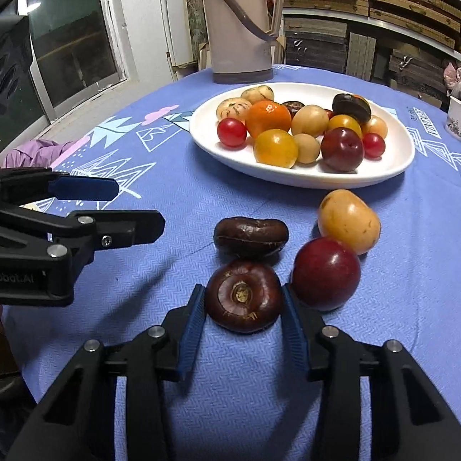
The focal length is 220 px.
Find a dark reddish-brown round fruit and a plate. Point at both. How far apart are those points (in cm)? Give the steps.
Dark reddish-brown round fruit: pixel (244, 298), depth ≈ 10.9 cm
Plate: pixel (399, 152), depth ≈ 17.6 cm
Difference across the image ≈ 20.3 cm
Depth difference = 17.6 - 10.9 = 6.7 cm
Straight-line distance = √(difference across the image² + depth difference²) = √(20.3² + 6.7²) = 21.4 cm
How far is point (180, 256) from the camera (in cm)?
15.1
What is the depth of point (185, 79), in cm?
50.8
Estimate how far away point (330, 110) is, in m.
0.209
